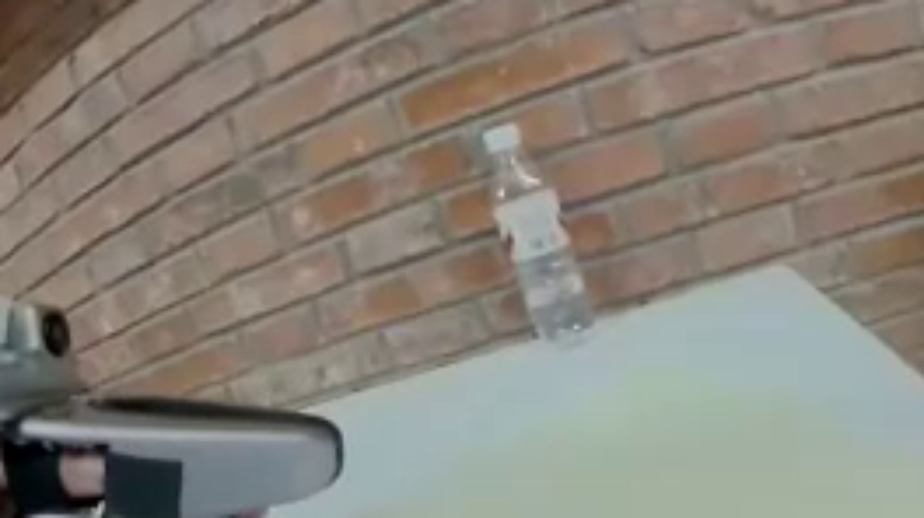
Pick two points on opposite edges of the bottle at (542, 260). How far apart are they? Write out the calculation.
Actual span ≈ 22.1 cm
Endpoints: (499, 126), (569, 342)
Span in pixels = √((569 − 499)² + (342 − 126)²) = 227 px
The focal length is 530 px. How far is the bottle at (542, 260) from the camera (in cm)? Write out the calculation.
Distance from the camera = focal length × actual span ÷ span in pixels = 530 × 22.1 ÷ 227 = 51.6 cm
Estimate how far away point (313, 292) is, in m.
0.584
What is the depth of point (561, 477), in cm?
36.3
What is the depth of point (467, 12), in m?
0.464
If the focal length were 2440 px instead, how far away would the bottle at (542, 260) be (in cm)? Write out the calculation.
Distance from the camera = focal length × actual span ÷ span in pixels = 2440 × 22.1 ÷ 227 = 237.6 cm
